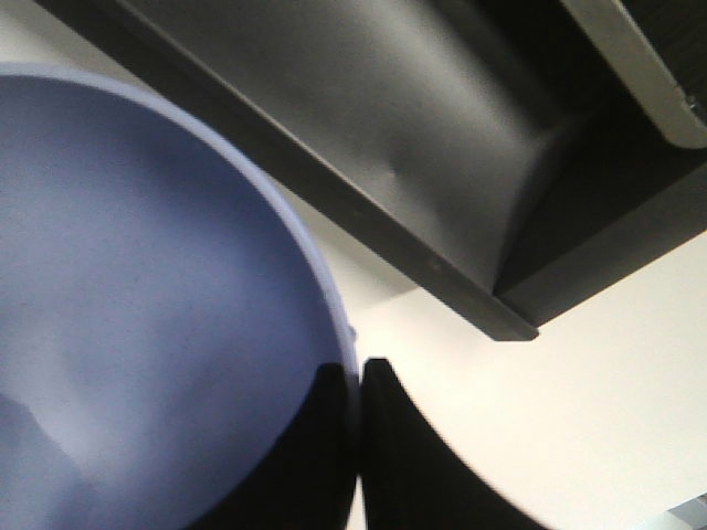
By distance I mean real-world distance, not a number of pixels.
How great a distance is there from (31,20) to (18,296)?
140 millimetres

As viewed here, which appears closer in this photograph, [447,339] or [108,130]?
[108,130]

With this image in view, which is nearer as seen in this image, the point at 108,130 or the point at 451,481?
the point at 451,481

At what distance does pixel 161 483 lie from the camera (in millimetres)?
179

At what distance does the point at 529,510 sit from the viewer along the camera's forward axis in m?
0.526

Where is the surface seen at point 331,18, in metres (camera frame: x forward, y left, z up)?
(0.212, 0.010, 0.092)

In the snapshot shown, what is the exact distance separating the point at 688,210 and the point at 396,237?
0.417 ft

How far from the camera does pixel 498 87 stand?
0.253m

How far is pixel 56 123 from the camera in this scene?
0.164m

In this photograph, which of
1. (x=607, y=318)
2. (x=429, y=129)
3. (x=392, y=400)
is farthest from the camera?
(x=607, y=318)

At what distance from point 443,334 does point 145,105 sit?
28.6 centimetres

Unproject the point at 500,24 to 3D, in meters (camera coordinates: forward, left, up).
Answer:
(0.244, -0.064, 0.102)

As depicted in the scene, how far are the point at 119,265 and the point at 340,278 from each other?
18.5 cm

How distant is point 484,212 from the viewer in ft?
0.868

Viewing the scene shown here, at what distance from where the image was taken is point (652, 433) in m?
0.462

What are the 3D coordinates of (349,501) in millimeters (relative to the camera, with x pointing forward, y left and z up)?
(94, 1, -43)

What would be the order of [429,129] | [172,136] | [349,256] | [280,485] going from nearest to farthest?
1. [280,485]
2. [172,136]
3. [429,129]
4. [349,256]

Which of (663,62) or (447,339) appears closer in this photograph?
(663,62)

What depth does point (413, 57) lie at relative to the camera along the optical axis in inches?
9.20

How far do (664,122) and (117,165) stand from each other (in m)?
0.208

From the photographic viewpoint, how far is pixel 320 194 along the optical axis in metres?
0.238

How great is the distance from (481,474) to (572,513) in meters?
0.125

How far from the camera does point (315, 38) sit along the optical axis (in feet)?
0.696
